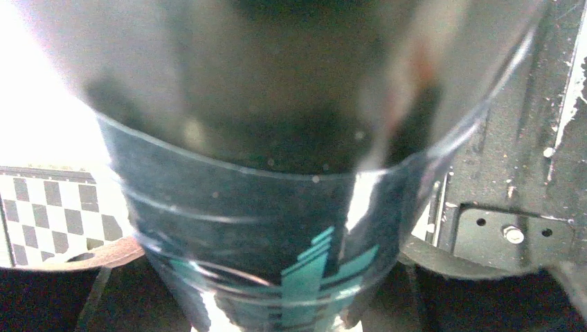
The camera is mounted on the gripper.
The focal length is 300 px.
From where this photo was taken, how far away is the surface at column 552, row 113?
20.0 centimetres
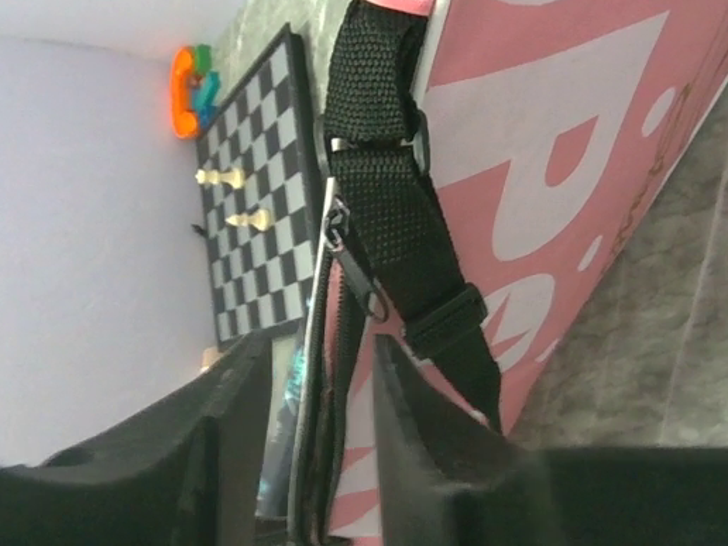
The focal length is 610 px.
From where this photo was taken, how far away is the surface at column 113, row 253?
84.7 centimetres
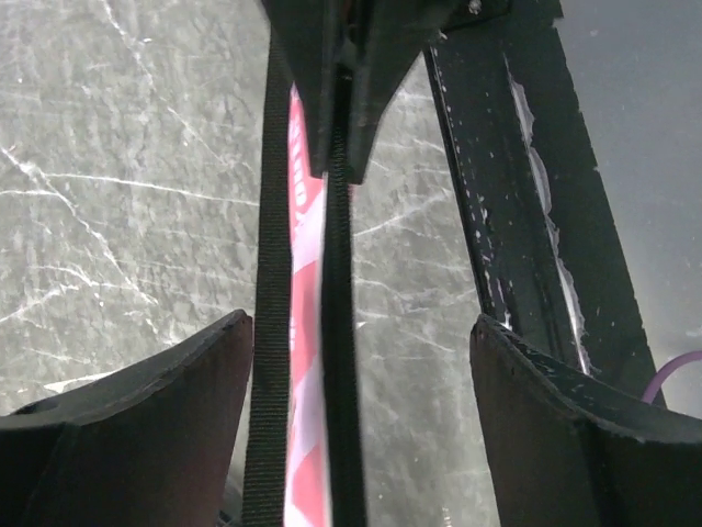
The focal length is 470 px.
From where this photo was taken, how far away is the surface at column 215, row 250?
46.7 centimetres
